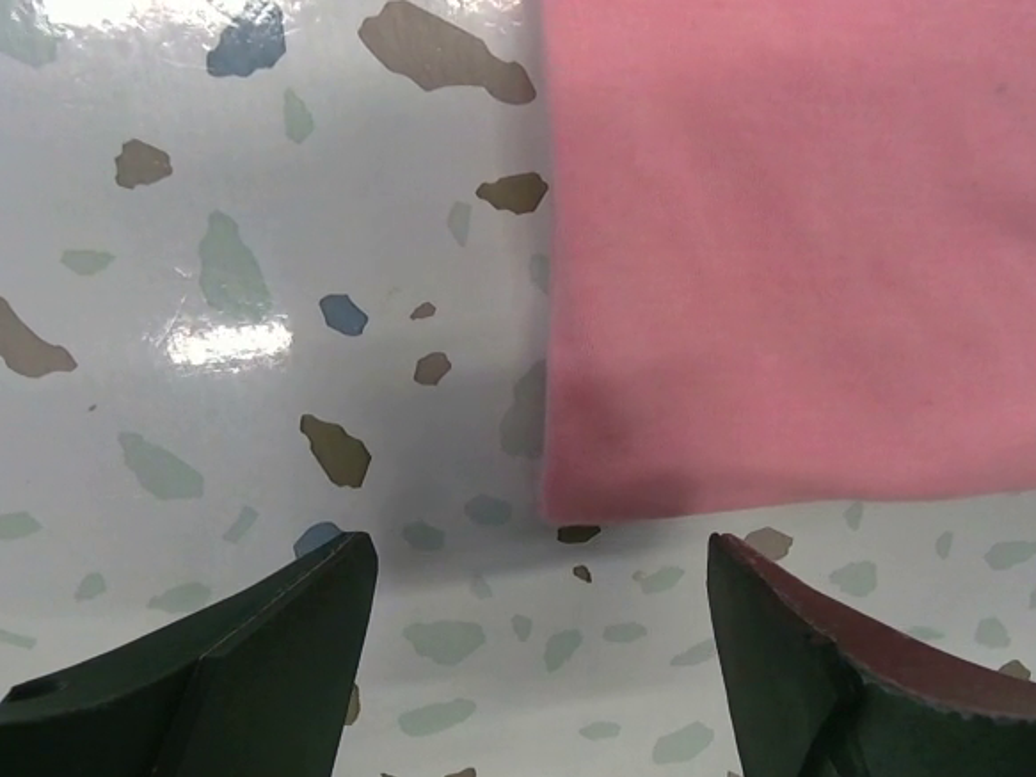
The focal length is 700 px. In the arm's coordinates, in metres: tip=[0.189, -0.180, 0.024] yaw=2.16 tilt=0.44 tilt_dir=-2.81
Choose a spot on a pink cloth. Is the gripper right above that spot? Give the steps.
Pink cloth: pixel (843, 240)
Spot straight below the gripper: (531, 506)
Offset right in the picture ≈ 0.067 m
Offset up in the picture ≈ 0.061 m
Picture right, in the arm's axes = (cos(yaw), sin(yaw)) = (cos(2.16), sin(2.16)) = (-0.556, 0.831)
Picture up, in the arm's axes = (-sin(yaw), cos(yaw)) = (-0.831, -0.556)
Move = offset right · picture right + offset up · picture up = 0.067 · (-0.556, 0.831) + 0.061 · (-0.831, -0.556) = (-0.088, 0.022) m
New position = tip + move = (0.189, -0.180) + (-0.088, 0.022) = (0.101, -0.158) m
Distance to move = √((-0.088)² + 0.022²) = 0.091 m
Lined up (within 0.02 m)? 0.091 ≥ 0.02, so no
